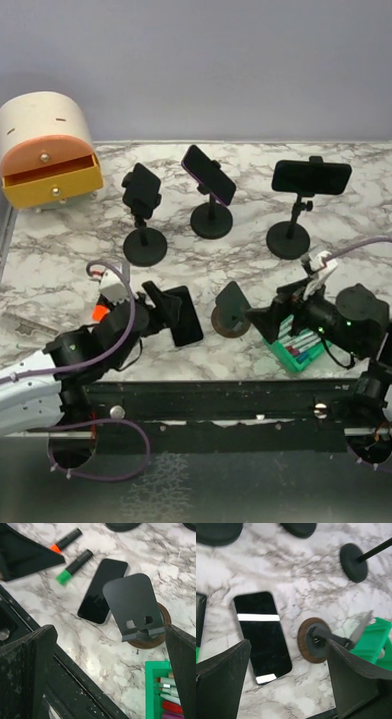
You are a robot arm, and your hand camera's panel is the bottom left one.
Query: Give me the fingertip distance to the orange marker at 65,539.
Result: About 40.4 cm from the orange marker at 65,539.
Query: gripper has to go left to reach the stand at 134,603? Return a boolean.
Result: false
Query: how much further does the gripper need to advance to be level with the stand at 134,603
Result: 9.4 cm forward.
